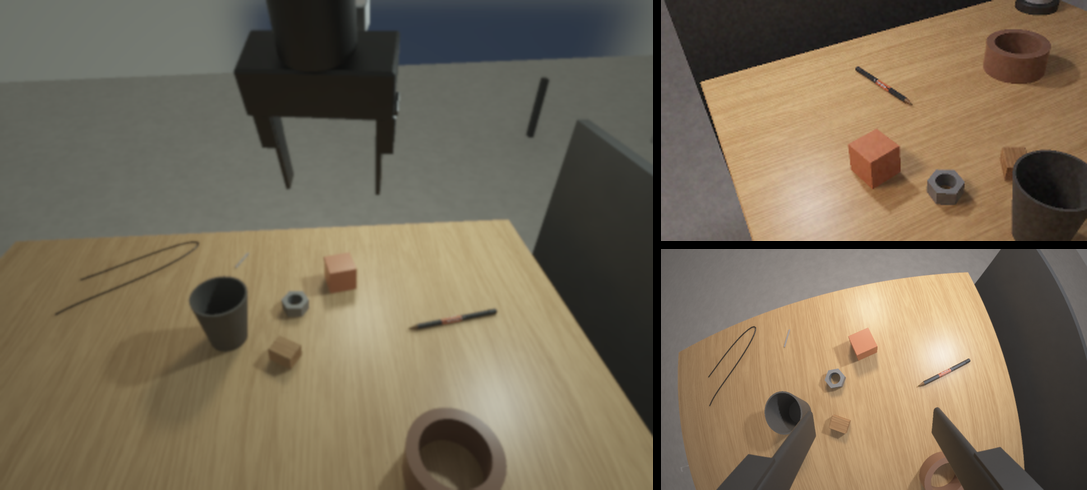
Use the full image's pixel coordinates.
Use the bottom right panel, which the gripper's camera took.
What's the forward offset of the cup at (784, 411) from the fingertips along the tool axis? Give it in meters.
Around 0.237 meters
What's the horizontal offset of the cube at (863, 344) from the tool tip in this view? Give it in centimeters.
Left: 1.8 centimeters
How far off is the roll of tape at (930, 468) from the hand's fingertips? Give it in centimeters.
Around 28.0 centimeters
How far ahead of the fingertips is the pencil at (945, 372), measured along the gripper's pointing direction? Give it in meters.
Around 0.276 meters
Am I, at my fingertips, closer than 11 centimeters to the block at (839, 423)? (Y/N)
N
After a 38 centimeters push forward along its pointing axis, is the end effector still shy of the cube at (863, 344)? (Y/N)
N
